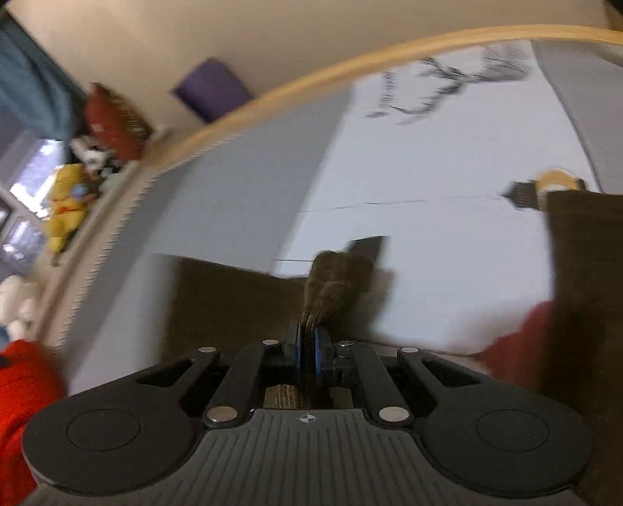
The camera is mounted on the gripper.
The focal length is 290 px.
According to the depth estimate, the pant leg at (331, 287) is 15.9 cm from the camera.
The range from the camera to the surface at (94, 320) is 58.6 cm.
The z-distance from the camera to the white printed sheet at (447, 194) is 21.5 cm.
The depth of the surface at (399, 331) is 18.0 cm.
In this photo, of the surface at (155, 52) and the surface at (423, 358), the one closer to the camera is the surface at (423, 358).
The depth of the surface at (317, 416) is 5.7 cm.
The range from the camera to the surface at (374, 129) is 33.0 cm.
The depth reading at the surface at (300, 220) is 31.0 cm.
